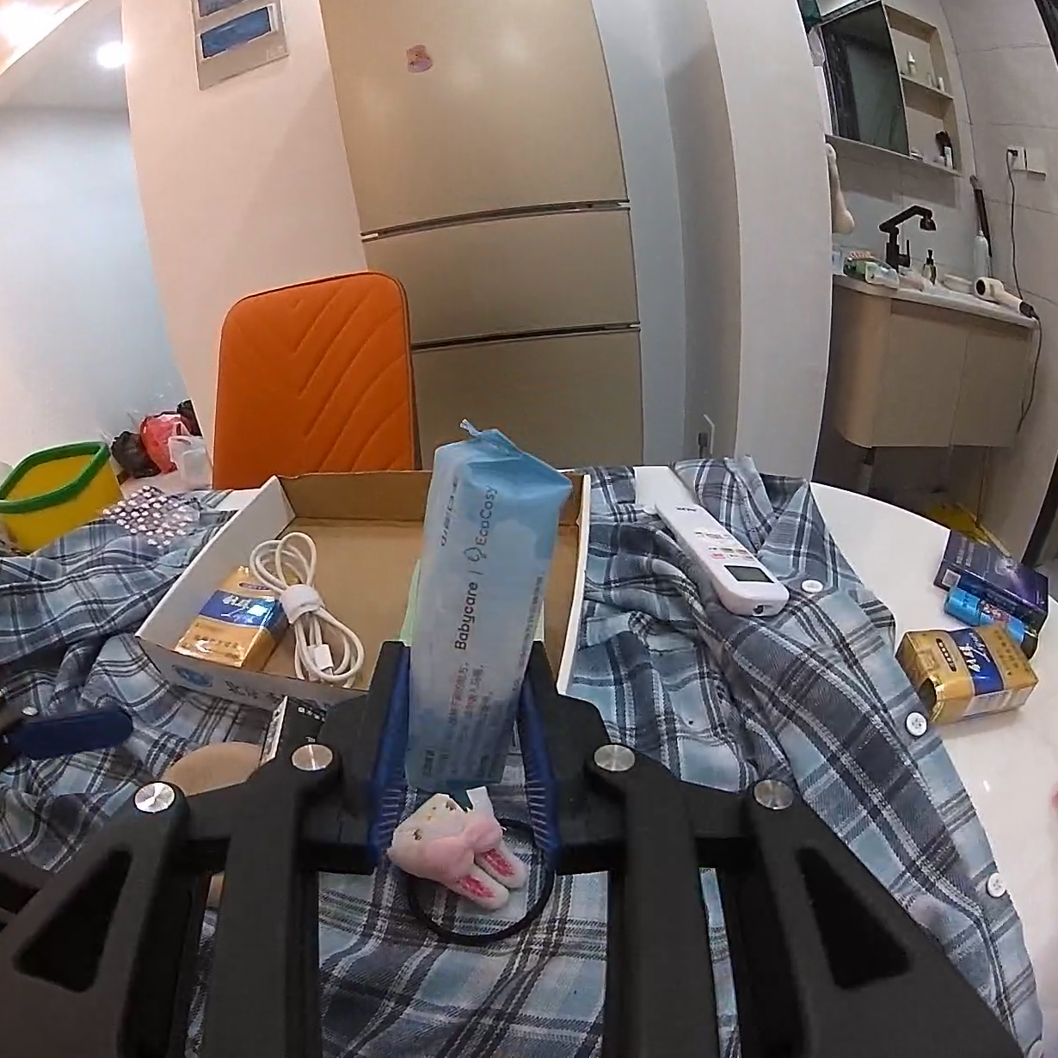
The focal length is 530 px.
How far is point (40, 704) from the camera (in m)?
0.252
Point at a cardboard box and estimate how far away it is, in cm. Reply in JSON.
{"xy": [364, 519], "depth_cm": 39.7}
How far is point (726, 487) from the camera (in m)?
0.359
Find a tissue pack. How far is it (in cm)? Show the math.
Position in the image: (493, 512)
Edge pixels: (416, 602), (536, 622)
Size in pixels = sqrt((536 - 416)**2 + (622 - 602)**2) = 122 px
Real size ~ 2.3 cm
Depth = focal length * real size / size in pixels = 530 * 2.3 / 122 = 10.0 cm
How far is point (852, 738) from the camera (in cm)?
15.6
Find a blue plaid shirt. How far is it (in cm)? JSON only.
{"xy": [803, 694], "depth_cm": 18.1}
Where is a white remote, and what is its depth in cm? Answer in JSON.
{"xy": [741, 582], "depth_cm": 24.0}
